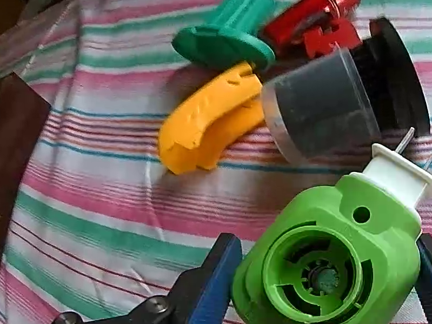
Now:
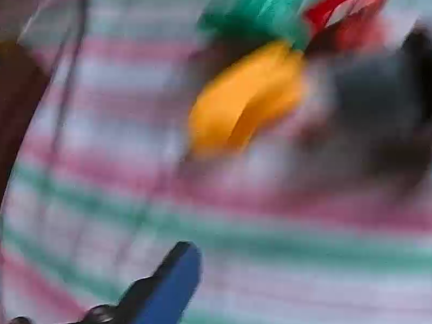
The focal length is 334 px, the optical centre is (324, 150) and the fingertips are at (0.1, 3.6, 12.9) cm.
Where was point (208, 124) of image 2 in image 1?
[176, 145]
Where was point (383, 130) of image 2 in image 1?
[348, 136]
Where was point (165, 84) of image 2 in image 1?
[145, 111]
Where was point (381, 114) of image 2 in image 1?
[342, 121]
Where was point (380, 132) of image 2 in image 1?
[345, 140]
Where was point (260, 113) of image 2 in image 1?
[228, 131]
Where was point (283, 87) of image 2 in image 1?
[247, 101]
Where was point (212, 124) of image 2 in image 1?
[180, 145]
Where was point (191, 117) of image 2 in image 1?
[161, 139]
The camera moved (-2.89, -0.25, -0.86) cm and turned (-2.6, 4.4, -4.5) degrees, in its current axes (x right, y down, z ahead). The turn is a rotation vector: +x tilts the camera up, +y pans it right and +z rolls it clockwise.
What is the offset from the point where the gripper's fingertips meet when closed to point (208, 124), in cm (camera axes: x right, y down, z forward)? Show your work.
Match in image 1: (176, 145)
Lens distortion: too large to triangulate
Depth by eye ~ 15.6 cm
Right of the camera ~ -5.7 cm
Down from the camera ~ -1.3 cm
From the fingertips = (right, down, depth) - fingertips = (-5.7, -1.3, 15.6) - (0.1, 3.6, 12.9) = (-5.8, -4.9, 2.7) cm
If I closed now, would that point be between the fingertips? no
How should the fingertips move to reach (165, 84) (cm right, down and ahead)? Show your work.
Match in image 1: (145, 111)
Lens distortion: too large to triangulate
Depth by eye ~ 19.8 cm
Right of the camera ~ -10.4 cm
Down from the camera ~ -4.3 cm
From the fingertips = (right, down, depth) - fingertips = (-10.4, -4.3, 19.8) - (0.1, 3.6, 12.9) = (-10.5, -7.9, 6.9) cm
If I closed now, would that point be between the fingertips? no
